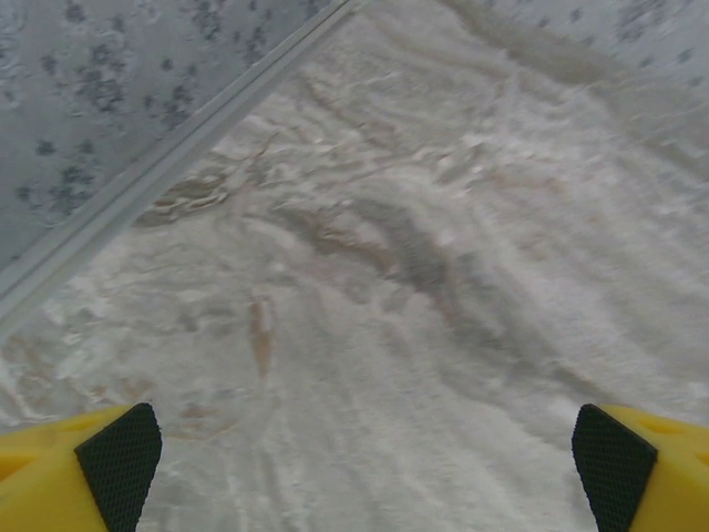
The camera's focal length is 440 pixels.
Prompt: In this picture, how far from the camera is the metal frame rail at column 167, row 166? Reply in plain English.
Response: Estimated at 0.318 metres.

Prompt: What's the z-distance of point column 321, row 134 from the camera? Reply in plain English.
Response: The depth is 0.342 metres.

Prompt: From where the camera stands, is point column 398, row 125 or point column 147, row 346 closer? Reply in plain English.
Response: point column 147, row 346

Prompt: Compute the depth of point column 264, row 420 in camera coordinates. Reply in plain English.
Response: That's 0.225 metres.

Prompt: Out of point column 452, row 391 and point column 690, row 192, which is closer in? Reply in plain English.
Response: Point column 452, row 391 is nearer.

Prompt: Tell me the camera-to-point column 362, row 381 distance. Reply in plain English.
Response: About 0.242 metres from the camera.

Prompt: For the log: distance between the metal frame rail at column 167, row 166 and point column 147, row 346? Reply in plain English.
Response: Roughly 0.144 metres in a straight line.

